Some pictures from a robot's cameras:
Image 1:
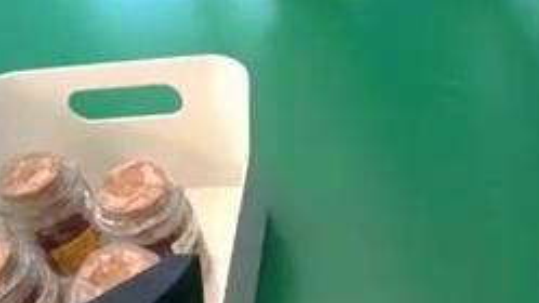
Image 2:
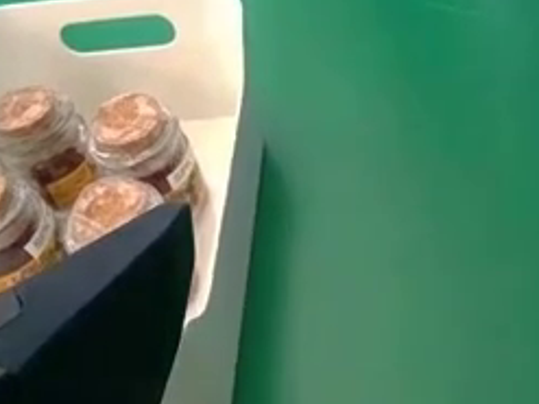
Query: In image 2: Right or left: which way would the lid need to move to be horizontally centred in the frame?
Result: Right
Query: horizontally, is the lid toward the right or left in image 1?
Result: Left
